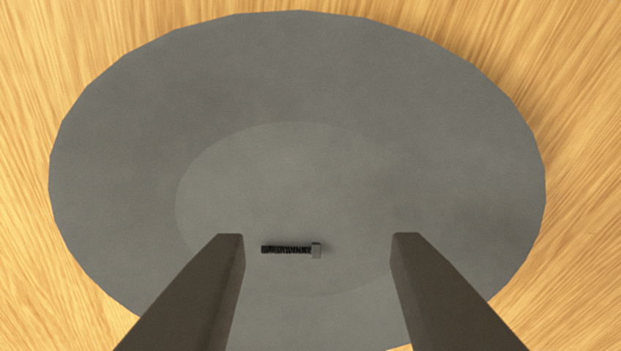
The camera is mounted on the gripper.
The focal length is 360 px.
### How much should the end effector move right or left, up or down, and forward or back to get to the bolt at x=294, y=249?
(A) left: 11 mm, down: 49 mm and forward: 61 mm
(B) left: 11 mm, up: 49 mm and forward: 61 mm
(A) left: 11 mm, down: 49 mm and forward: 61 mm

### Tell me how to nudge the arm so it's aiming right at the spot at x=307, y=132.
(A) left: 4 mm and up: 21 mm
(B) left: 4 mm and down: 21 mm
(A) left: 4 mm and up: 21 mm

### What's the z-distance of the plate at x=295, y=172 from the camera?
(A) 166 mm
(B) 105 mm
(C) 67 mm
(A) 166 mm

